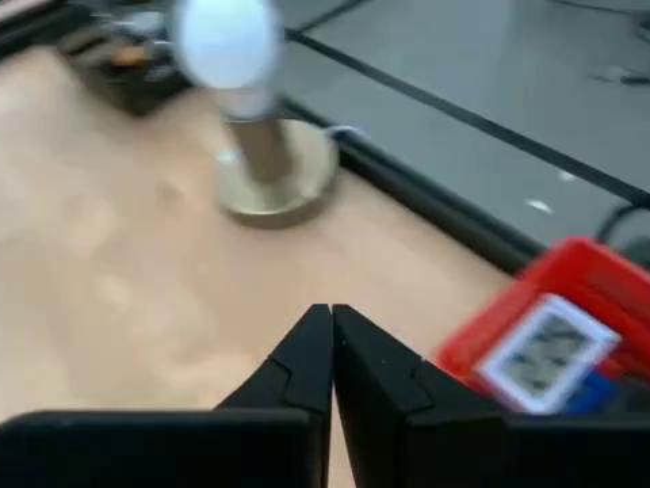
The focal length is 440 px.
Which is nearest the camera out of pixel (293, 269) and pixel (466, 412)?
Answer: pixel (466, 412)
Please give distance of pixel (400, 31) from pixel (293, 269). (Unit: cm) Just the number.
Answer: 212.1
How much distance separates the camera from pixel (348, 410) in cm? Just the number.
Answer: 8.6
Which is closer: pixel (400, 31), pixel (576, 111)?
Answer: pixel (576, 111)
